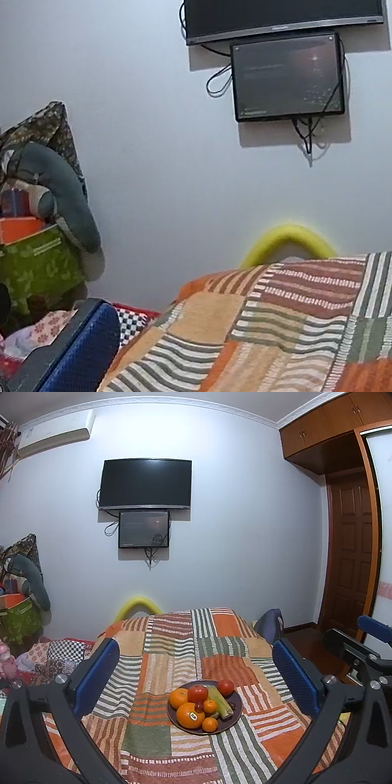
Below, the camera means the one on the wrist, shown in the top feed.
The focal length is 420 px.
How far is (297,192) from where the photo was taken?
1511 millimetres

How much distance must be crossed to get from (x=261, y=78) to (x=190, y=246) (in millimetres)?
739

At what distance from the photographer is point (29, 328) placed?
1.215m

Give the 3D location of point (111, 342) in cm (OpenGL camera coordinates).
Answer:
(-2.8, -4.4, -12.2)

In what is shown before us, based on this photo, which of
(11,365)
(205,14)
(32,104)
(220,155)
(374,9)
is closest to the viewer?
(11,365)

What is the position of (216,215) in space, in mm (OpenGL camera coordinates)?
(81, -76, -1651)

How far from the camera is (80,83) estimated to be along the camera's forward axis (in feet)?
5.846

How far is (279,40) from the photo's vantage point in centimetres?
135.3

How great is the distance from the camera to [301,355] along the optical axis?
0.625 metres

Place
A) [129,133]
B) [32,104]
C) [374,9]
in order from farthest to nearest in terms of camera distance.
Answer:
[32,104], [129,133], [374,9]

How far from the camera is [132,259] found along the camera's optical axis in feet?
6.060

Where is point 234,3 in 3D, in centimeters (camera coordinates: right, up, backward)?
(11.4, 69.1, -138.9)

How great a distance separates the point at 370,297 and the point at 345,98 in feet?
2.856

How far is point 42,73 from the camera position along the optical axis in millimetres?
1858

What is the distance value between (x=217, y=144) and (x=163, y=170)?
0.255 meters

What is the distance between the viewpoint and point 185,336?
728mm

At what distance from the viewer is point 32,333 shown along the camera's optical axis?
1.188 metres

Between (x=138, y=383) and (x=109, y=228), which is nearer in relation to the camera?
(x=138, y=383)

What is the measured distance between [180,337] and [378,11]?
1.186 meters

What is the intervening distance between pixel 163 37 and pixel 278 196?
78.1 centimetres

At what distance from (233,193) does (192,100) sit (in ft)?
1.293

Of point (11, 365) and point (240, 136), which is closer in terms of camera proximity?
point (11, 365)
